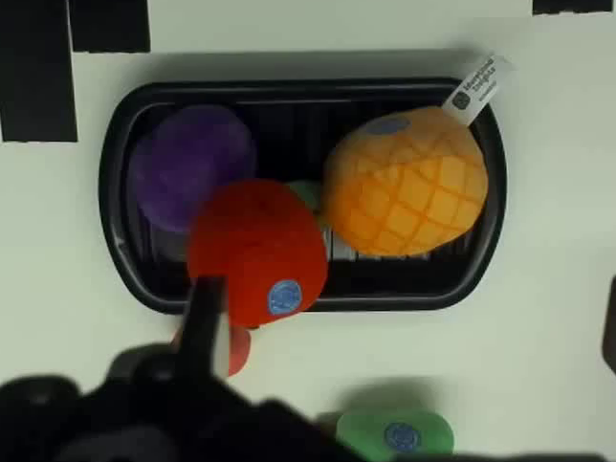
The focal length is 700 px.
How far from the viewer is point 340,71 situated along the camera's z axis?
45.7 cm

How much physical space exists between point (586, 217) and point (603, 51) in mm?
112

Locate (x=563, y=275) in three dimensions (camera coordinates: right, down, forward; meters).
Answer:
(0.180, 0.032, 0.506)

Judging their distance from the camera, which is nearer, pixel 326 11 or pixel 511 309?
pixel 326 11

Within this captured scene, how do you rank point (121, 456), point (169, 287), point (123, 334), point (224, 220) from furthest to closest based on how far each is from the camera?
point (123, 334)
point (169, 287)
point (224, 220)
point (121, 456)

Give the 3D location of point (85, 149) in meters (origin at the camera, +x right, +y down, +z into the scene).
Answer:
(-0.150, -0.055, 0.466)

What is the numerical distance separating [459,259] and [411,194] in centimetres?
9.5

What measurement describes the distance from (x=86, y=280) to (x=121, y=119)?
12.5cm

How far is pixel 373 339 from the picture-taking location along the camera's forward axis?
1.686 ft

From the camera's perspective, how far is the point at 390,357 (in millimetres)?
519

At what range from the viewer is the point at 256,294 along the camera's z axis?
14.83 inches

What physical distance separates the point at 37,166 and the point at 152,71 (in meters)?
0.103

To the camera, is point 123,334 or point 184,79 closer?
point 184,79

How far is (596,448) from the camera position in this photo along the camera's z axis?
55.1 centimetres

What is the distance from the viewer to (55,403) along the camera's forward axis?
10.5cm

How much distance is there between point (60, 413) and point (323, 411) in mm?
442

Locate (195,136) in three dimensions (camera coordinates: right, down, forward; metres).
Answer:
(-0.068, -0.057, 0.418)

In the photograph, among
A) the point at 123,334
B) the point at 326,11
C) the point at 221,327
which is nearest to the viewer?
the point at 221,327

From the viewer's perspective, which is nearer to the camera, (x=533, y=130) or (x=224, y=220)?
(x=224, y=220)

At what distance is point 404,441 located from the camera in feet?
1.574

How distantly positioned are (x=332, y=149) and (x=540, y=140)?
146 mm

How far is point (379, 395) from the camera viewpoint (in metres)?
0.527

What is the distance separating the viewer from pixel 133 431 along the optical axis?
0.112 m
